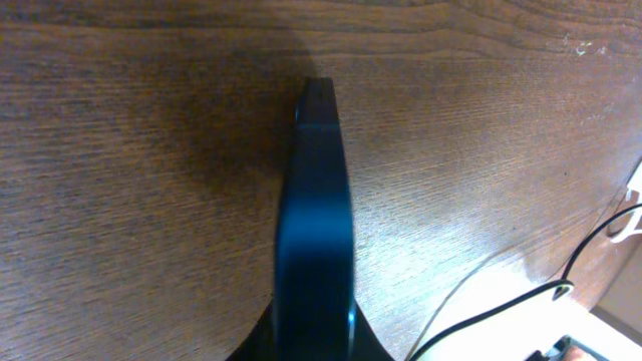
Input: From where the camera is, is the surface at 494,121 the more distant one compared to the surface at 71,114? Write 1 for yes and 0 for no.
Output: 1
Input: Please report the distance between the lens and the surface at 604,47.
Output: 19.1 cm
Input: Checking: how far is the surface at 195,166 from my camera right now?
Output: 8.9 cm
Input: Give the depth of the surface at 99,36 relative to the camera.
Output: 6.7 cm
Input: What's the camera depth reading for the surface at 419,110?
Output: 12.9 cm
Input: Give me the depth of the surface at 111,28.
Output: 6.7 cm
